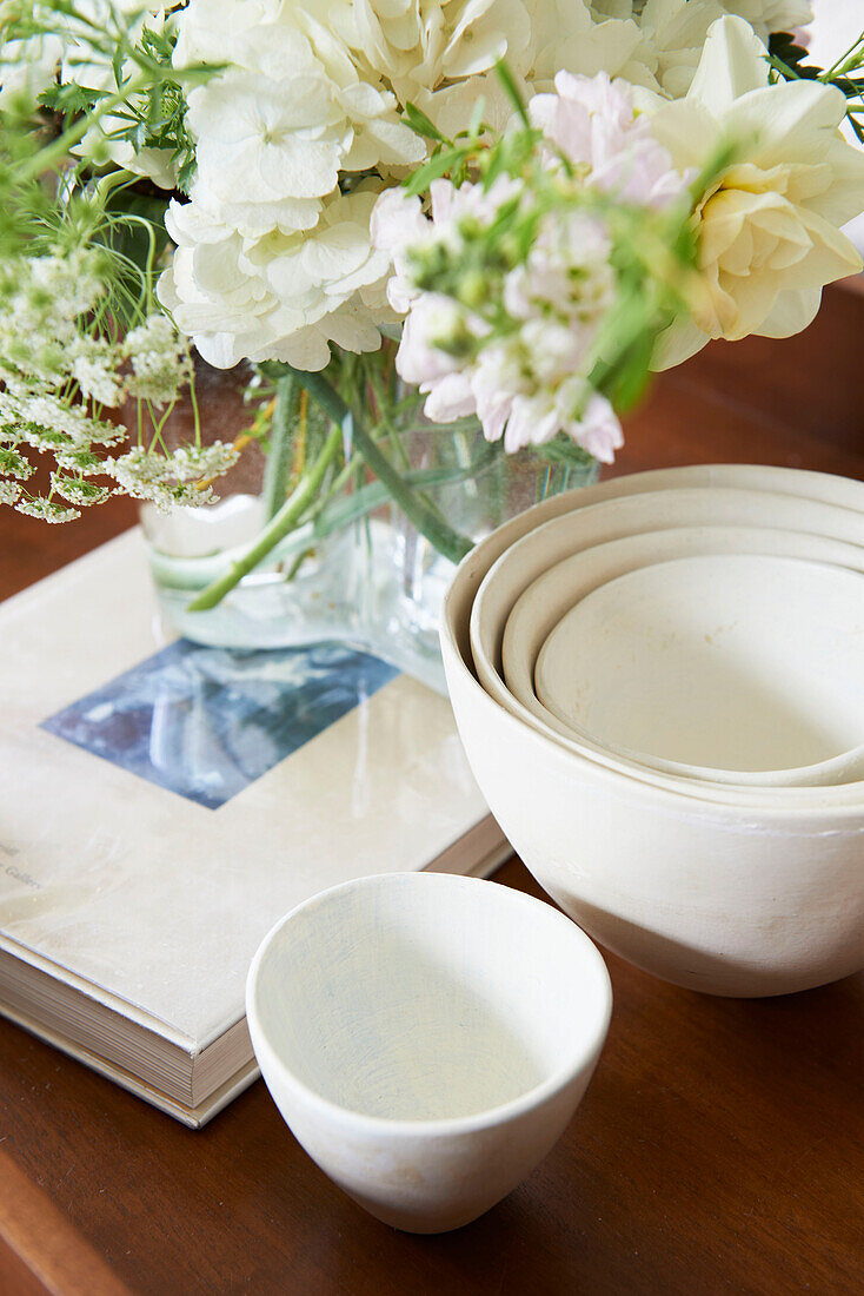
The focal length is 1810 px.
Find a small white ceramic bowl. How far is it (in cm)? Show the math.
Pixel: (427, 1037)
Edge pixels: (265, 941), (567, 1123)
Span in the image = sqrt((567 - 265)^2 + (1123 - 941)^2) = 353 px
Real span ≈ 10.6 cm
Depth = focal length * real span / span in the image = 1810 * 10.6 / 353 = 54.4 cm
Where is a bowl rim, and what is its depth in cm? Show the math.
Pixel: (443, 1122)
Edge pixels: (246, 1015), (609, 1023)
Span in the image = sqrt((609 - 246)^2 + (1023 - 1015)^2) = 363 px
Real span ≈ 9.7 cm
Depth = focal length * real span / span in the image = 1810 * 9.7 / 363 = 48.4 cm
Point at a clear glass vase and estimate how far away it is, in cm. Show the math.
Pixel: (347, 546)
Edge pixels: (161, 604), (592, 471)
Span in the image = sqrt((592 - 161)^2 + (604 - 471)^2) = 451 px
Real span ≈ 18.5 cm
Depth = focal length * real span / span in the image = 1810 * 18.5 / 451 = 74.2 cm
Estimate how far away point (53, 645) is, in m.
0.76
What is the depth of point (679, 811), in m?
0.49
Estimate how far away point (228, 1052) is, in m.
0.57
